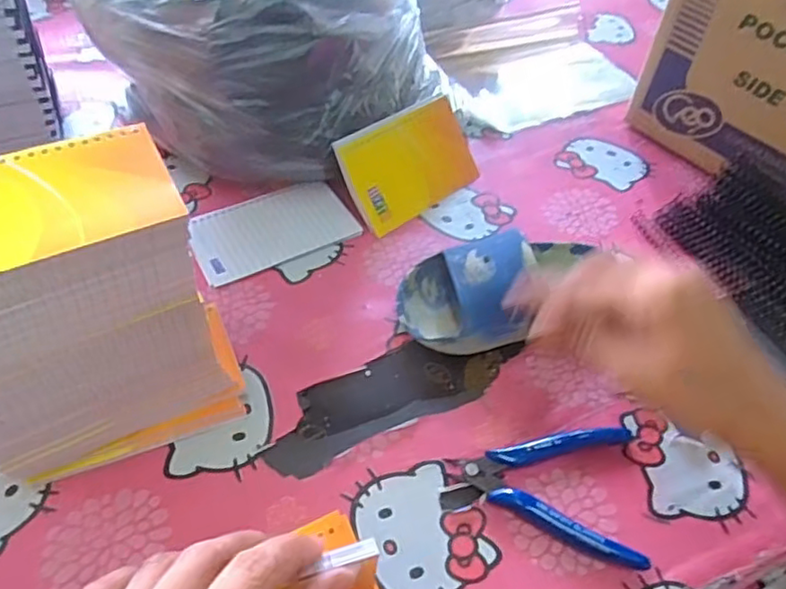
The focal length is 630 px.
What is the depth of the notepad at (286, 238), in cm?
52.8
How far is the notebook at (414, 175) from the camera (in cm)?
55.2
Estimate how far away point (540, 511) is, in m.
0.381
